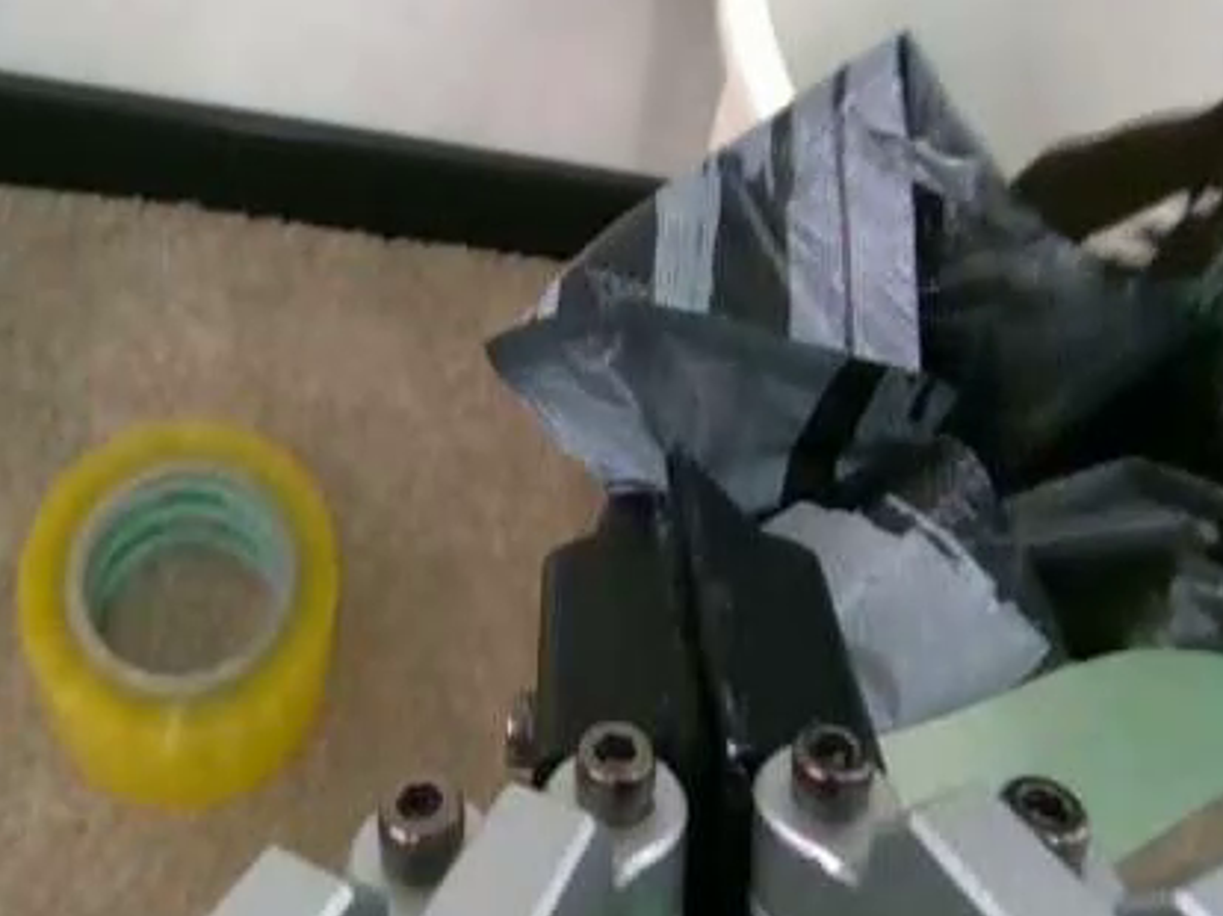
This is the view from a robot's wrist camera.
Q1. In the real world, how wide is the yellow tape roll?
A1. Maybe 11.6 centimetres.

